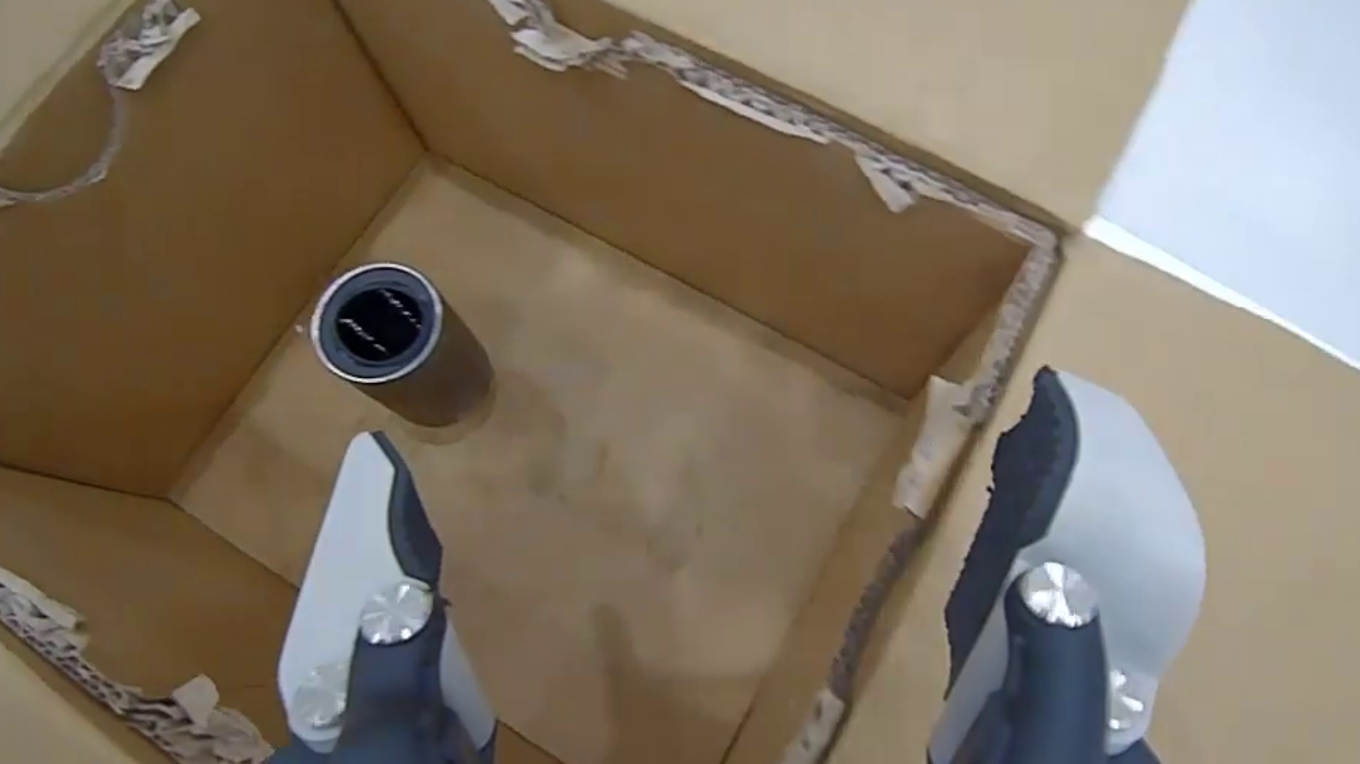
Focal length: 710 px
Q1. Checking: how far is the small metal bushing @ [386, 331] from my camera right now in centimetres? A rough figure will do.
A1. About 30 centimetres

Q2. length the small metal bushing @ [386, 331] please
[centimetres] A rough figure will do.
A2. About 8 centimetres

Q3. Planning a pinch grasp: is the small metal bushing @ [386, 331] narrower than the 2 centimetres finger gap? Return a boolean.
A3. False

